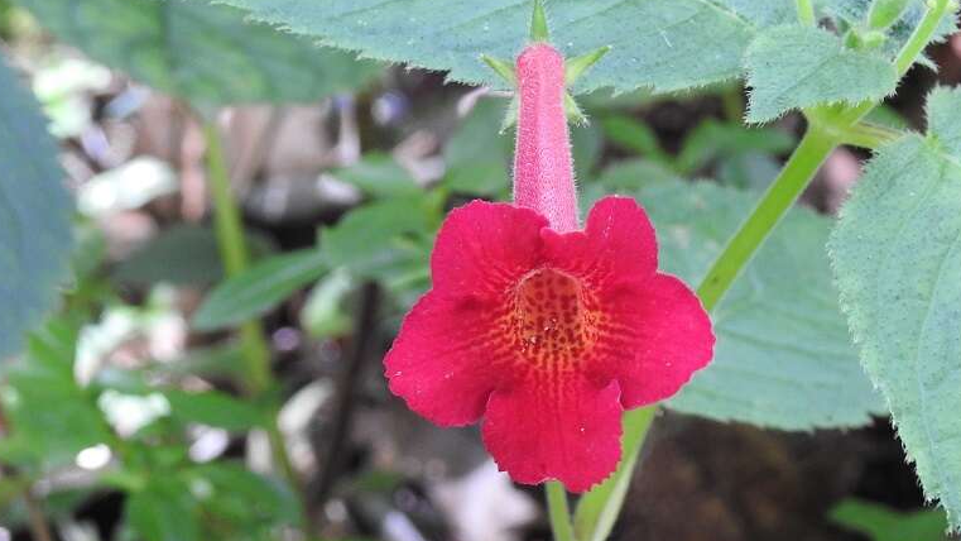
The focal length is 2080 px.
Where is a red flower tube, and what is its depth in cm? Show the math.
Position in the image: (546, 310)
Edge pixels: (541, 480), (549, 47)
Size in pixels = sqrt((549 - 541)**2 + (480 - 47)**2) = 433 px
Physical size ~ 3.4 cm
Depth = focal length * physical size / size in pixels = 2080 * 3.4 / 433 = 16.3 cm
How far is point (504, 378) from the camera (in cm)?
16.7
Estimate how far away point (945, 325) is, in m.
0.165
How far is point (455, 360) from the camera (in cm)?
16.4
